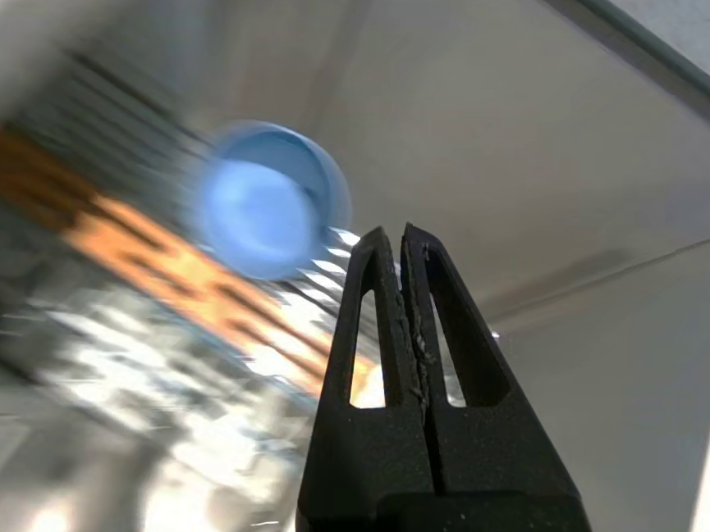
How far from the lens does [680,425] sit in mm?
262

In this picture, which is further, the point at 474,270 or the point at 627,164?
the point at 474,270

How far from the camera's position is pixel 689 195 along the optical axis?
1.263 ft

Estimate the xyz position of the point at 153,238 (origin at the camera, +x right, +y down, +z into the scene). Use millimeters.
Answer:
(-164, -23, 430)

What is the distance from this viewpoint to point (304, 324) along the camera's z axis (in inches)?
17.33

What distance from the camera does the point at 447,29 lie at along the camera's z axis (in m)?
0.35

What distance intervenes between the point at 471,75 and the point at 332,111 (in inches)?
5.44

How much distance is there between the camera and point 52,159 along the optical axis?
0.43 metres

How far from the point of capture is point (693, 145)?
0.35 metres

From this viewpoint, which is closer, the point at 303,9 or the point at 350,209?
the point at 303,9

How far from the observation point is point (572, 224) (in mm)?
466

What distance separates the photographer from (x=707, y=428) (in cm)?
24.2

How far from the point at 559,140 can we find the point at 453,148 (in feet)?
0.29

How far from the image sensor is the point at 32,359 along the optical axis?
1.457 feet

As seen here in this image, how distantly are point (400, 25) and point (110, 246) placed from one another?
0.28 metres

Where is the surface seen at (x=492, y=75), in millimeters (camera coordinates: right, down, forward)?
(96, -134, 370)

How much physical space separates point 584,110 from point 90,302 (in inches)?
16.69

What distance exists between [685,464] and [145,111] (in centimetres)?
46.5

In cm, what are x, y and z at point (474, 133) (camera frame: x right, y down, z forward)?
(9.4, -10.7, 42.3)

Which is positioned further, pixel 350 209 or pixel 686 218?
pixel 350 209

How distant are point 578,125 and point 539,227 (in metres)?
0.13
